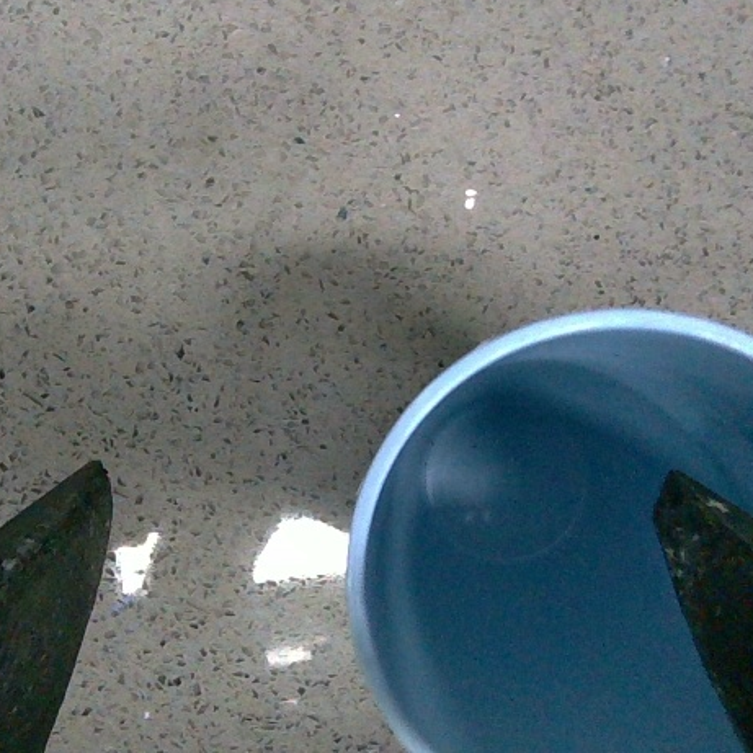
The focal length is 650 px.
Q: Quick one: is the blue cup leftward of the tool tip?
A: No
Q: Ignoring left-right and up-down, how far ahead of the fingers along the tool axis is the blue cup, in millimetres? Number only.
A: 65
